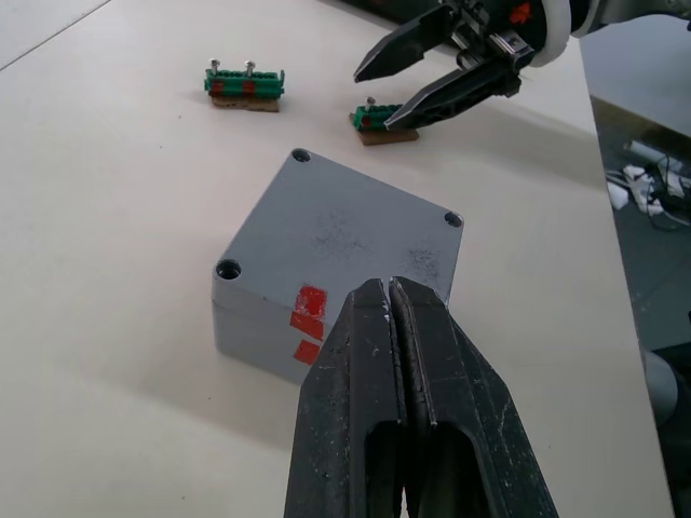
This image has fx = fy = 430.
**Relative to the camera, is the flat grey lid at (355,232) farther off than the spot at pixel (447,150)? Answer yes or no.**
no

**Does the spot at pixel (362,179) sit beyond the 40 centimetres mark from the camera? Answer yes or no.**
no

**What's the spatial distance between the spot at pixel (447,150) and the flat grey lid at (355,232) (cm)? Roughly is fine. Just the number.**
16

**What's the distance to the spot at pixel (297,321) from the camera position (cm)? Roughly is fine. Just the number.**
14

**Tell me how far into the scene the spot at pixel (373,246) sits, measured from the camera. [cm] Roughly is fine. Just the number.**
16

